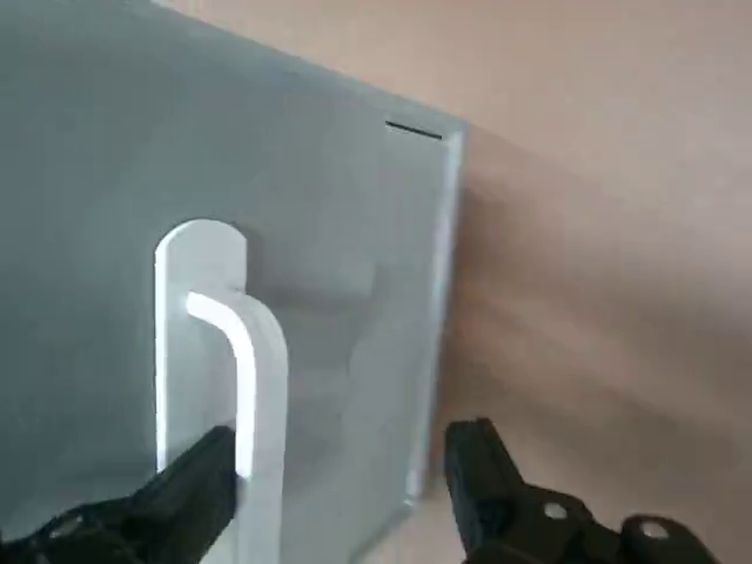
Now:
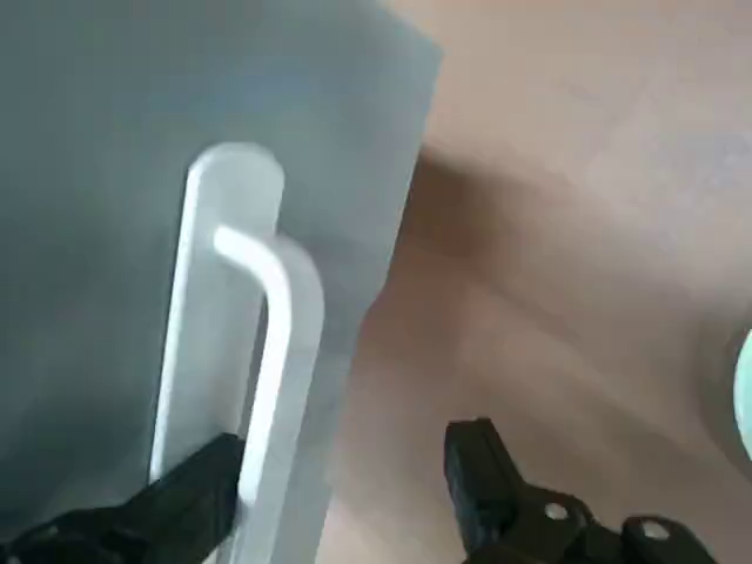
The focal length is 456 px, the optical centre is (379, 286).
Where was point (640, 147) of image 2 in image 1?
out of view
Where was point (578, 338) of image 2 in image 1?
out of view
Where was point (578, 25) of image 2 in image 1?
out of view
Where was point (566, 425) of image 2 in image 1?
out of view
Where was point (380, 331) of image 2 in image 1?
[589, 435]
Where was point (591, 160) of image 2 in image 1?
out of view
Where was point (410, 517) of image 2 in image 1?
out of view
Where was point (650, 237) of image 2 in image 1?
out of view
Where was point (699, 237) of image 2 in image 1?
out of view
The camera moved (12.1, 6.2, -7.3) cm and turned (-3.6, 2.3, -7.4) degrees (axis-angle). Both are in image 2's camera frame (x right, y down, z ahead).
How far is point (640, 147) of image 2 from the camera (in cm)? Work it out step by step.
In image 1: out of view, so can't triangulate
Depth by eye: about 27.6 cm
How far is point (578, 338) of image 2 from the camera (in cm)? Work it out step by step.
In image 1: out of view, so can't triangulate
Depth by eye: about 30.6 cm
